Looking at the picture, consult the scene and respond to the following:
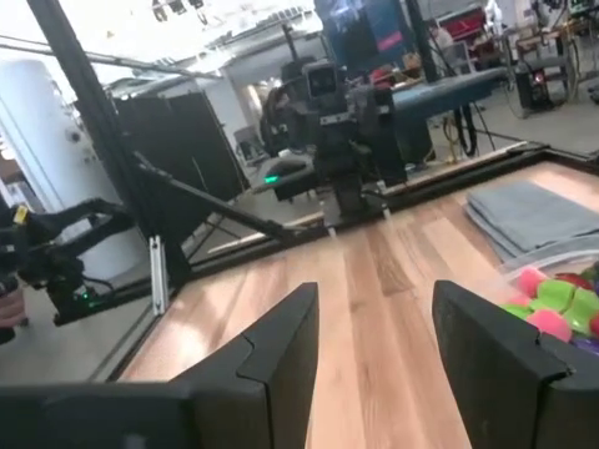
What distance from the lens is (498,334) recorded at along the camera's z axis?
7.2 centimetres

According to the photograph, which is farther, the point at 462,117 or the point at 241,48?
the point at 241,48

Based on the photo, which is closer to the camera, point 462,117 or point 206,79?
point 462,117

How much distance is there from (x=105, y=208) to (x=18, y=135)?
3448 mm

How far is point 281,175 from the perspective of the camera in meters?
1.161

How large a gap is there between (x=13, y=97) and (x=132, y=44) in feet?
4.627

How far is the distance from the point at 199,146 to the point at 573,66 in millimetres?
4483

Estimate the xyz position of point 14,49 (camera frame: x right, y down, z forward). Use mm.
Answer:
(-2372, -1467, 3616)

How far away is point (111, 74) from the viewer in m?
4.559

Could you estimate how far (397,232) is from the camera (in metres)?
0.658

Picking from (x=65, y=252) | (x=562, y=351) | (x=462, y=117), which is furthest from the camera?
(x=462, y=117)

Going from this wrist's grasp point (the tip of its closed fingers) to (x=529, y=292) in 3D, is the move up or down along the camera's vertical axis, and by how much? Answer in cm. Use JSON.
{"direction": "down", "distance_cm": 3.9}

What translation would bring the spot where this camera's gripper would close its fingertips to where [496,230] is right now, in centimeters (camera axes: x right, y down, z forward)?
(24.0, -1.2, 40.7)

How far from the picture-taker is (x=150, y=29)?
4494mm

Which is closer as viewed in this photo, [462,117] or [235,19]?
[462,117]

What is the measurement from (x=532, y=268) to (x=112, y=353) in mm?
601

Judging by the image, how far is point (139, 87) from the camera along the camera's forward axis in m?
4.641

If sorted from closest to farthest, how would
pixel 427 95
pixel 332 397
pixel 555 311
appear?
pixel 555 311 → pixel 332 397 → pixel 427 95

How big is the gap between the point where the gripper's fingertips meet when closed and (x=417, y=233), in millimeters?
540

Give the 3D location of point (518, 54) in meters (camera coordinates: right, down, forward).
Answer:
(2.601, -2.026, 4.569)

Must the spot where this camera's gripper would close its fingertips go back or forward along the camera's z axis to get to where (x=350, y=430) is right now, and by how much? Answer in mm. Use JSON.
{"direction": "forward", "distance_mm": 209}

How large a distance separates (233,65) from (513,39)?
3.287m

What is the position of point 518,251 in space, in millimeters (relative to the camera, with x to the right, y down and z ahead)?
(253, 31, 445)

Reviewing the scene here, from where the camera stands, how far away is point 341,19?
1.262m

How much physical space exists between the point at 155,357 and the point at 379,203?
45.2 centimetres

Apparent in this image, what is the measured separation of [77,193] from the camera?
3.860 meters

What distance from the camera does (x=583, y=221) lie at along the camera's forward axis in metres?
0.442
